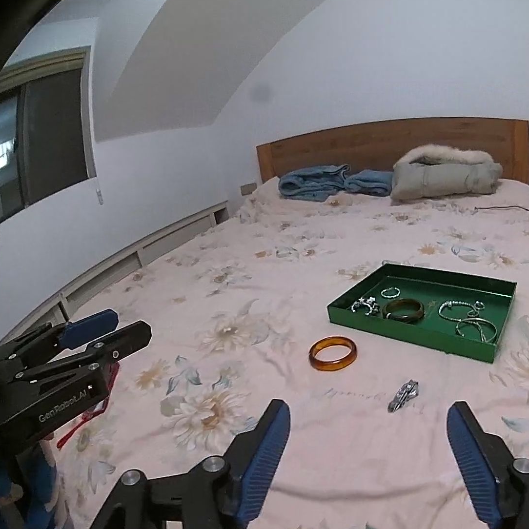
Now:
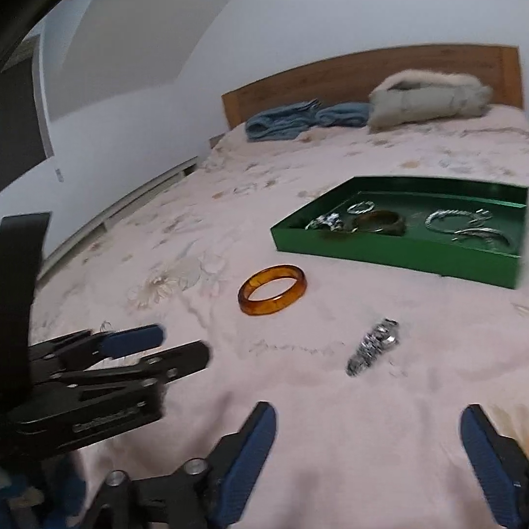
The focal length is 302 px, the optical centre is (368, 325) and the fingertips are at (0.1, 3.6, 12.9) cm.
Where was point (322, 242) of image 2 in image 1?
[365, 322]
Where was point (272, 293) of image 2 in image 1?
[334, 357]
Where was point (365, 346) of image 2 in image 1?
[399, 396]
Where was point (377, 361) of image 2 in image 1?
[405, 405]
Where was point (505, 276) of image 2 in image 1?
[487, 356]
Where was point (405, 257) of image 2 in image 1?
[423, 339]
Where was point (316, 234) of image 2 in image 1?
[361, 315]
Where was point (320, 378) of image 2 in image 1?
[372, 413]
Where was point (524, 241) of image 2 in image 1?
[504, 329]
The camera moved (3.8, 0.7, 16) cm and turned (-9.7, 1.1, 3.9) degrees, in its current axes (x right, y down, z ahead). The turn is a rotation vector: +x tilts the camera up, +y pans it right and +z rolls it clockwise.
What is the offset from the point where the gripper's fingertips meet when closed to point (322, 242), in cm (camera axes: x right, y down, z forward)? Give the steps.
Match in image 1: (365, 322)
Lens distortion: too large to triangulate
Estimated depth ~ 33.7 cm
Right of the camera ~ -5.3 cm
Down from the camera ~ -9.6 cm
Offset = (right, down, depth) - fingertips = (-5.3, -9.6, 33.7) - (0.1, 3.6, 12.9) = (-5.4, -13.2, 20.8) cm
Would the fingertips close on that exact spot? no
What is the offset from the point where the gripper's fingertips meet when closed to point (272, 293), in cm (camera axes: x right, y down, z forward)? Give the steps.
Match in image 1: (334, 357)
Lens distortion: small
Without the rotation = (334, 357) rotated by (9.7, -1.1, -3.9) degrees = (329, 308)
Disparity in x = 329 - 272 = 57 px
Pixels from centre = 329 - 368 = -39 px
Depth = (focal length * move right - pixels from centre * move ahead) / disparity = (302 * 3.8 - (-39) * 16) / 57 = (1147.6 - (-624)) / 57 = 1771.6 / 57 = 31.1 cm
Right of the camera ~ -10.3 cm
Down from the camera ~ -3.5 cm
Offset = (right, down, depth) - fingertips = (-10.3, -3.5, 31.1) - (0.1, 3.6, 12.9) = (-10.4, -7.1, 18.2) cm
Would the fingertips close on that exact spot? no
